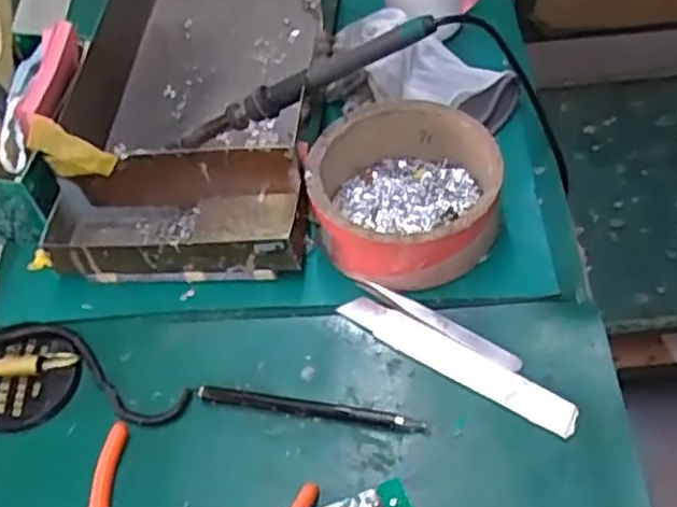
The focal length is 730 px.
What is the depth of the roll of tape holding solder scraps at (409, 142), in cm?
48.1
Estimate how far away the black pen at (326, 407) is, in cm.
42.9
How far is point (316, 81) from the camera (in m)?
0.483
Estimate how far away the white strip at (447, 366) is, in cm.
44.1
